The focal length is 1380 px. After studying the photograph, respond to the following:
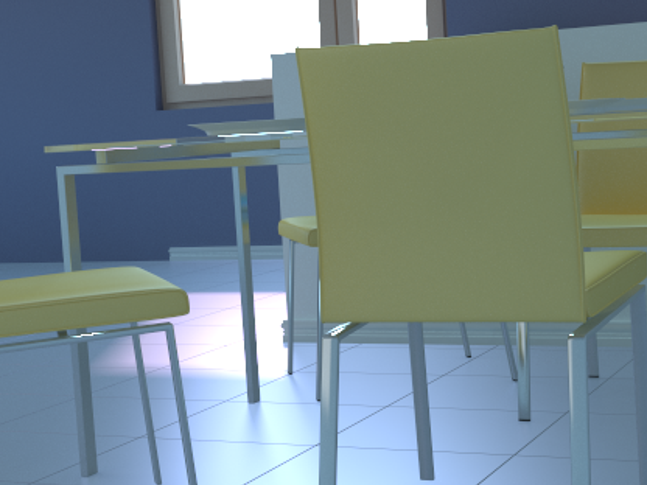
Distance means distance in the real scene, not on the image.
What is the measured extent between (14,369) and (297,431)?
4.06 feet

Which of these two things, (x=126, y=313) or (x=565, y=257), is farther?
(x=126, y=313)

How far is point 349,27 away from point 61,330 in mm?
4352

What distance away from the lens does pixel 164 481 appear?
2.39 meters

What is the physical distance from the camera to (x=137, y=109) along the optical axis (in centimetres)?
657

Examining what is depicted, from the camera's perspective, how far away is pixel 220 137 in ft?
7.31

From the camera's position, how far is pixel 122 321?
6.39 ft

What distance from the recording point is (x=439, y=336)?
366 cm

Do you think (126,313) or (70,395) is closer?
(126,313)

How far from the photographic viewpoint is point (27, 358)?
3856mm

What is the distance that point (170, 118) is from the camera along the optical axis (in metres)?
6.50

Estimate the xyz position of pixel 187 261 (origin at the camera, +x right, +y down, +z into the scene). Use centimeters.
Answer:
(-64, 9, 646)

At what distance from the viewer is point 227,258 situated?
6.44m

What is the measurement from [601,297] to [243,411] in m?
1.29

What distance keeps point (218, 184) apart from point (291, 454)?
13.1 feet

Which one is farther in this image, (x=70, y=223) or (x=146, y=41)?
(x=146, y=41)

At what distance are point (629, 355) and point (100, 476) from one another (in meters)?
1.44

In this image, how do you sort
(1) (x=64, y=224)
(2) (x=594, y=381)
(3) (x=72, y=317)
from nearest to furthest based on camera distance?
(3) (x=72, y=317)
(1) (x=64, y=224)
(2) (x=594, y=381)

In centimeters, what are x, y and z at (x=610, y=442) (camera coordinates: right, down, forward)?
(52, 36, 247)

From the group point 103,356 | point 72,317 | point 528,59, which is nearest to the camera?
point 528,59

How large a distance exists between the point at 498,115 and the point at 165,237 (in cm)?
497

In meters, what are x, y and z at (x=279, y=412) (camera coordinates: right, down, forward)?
(-0.09, 0.36, 2.91)

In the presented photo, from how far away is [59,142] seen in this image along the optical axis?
6783 mm
